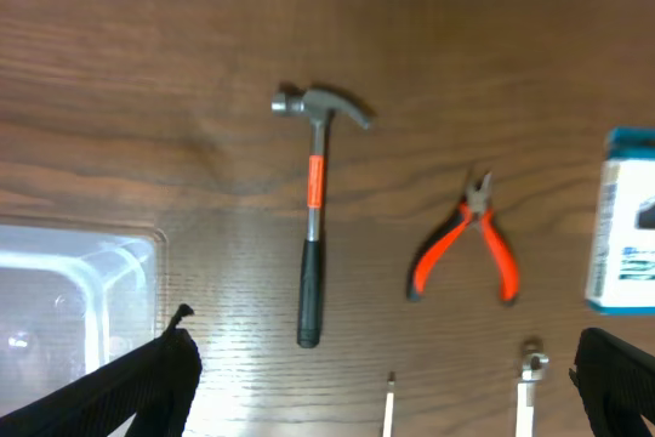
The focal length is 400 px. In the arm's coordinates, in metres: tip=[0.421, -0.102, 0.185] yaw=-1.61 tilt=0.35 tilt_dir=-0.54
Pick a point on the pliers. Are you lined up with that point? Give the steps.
Pliers: at (472, 213)
Spot straight below the gripper: (338, 231)
Offset right in the picture ≈ 0.098 m
Offset up in the picture ≈ 0.014 m
Picture right, in the arm's axes = (cos(yaw), sin(yaw)) = (cos(-1.61), sin(-1.61)) = (-0.039, -0.999)
Picture up, in the arm's axes = (-sin(yaw), cos(yaw)) = (0.999, -0.039)
Move = offset right * picture right + offset up * picture up = 0.098 * (-0.039, -0.999) + 0.014 * (0.999, -0.039) = (0.010, -0.098) m
Goal = tip + move = (0.421, -0.102) + (0.010, -0.098) = (0.431, -0.200) m
Distance to move = sqrt(0.010^2 + (-0.098)^2) = 0.099 m
Lined up (within 0.02 m)? 0.099 >= 0.02, so no
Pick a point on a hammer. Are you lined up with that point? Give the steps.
Hammer: at (315, 105)
Spot straight below the gripper: (338, 231)
Offset right in the picture ≈ -0.015 m
Offset up in the picture ≈ 0.087 m
Picture right, in the arm's axes = (cos(yaw), sin(yaw)) = (cos(-1.61), sin(-1.61)) = (-0.039, -0.999)
Picture up, in the arm's axes = (-sin(yaw), cos(yaw)) = (0.999, -0.039)
Move = offset right * picture right + offset up * picture up = -0.015 * (-0.039, -0.999) + 0.087 * (0.999, -0.039) = (0.087, 0.012) m
Goal = tip + move = (0.421, -0.102) + (0.087, 0.012) = (0.508, -0.090) m
Distance to move = sqrt(0.087^2 + 0.012^2) = 0.088 m
Lined up (within 0.02 m)? 0.088 >= 0.02, so no
